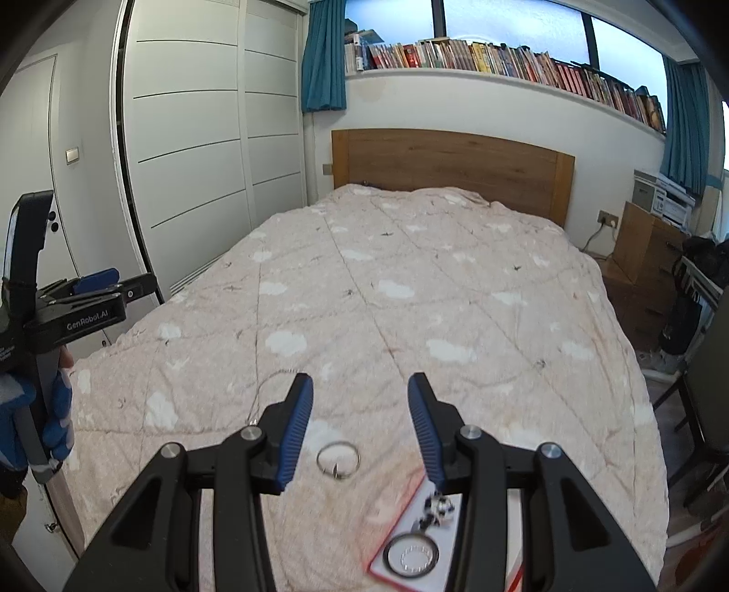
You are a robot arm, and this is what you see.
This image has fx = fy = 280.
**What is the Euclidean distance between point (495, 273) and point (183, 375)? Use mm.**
963

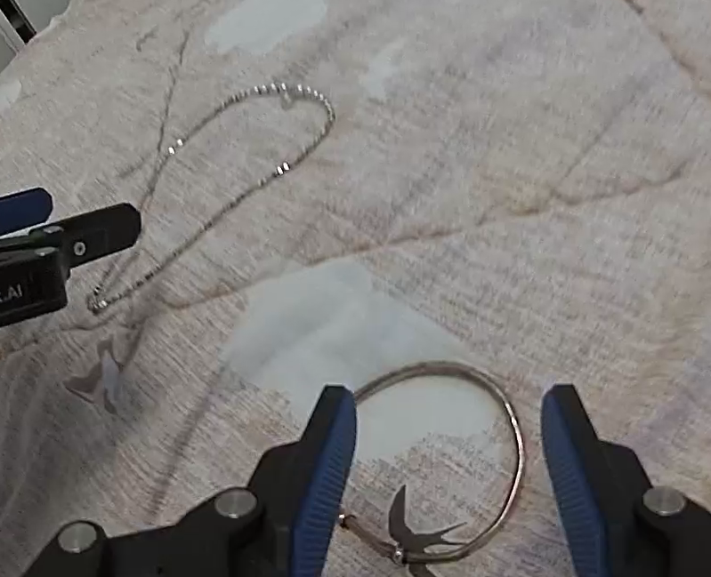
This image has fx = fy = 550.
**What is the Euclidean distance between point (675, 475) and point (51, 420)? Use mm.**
261

